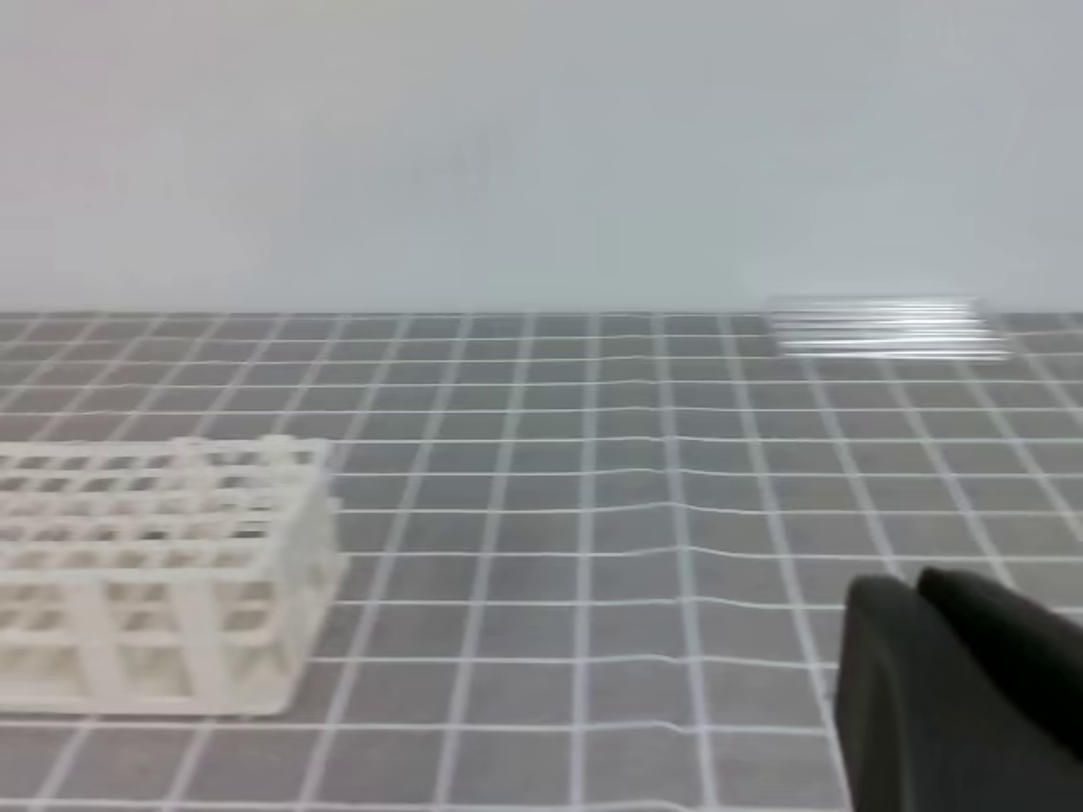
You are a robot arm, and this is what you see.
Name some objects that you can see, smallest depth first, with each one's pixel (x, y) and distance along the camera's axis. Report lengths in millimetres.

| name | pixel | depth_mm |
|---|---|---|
| white plastic basket | [185, 576] | 366 |
| white floor vent | [901, 327] | 704 |

